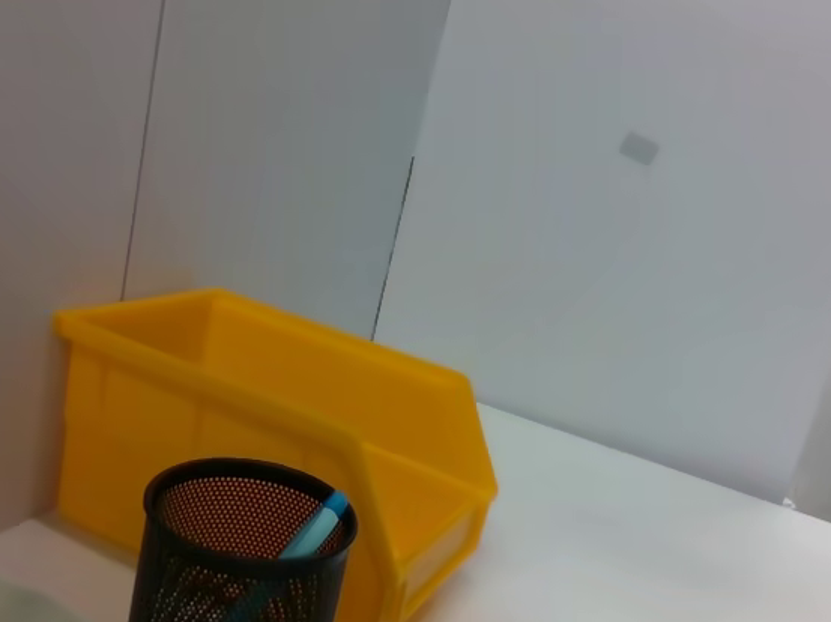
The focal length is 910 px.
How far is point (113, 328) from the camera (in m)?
0.510
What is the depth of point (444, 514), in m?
0.529
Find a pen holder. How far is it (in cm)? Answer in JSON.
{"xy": [221, 514], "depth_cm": 39.2}
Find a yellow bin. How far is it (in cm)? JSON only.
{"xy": [197, 374], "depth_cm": 44.3}
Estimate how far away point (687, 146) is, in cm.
78.3
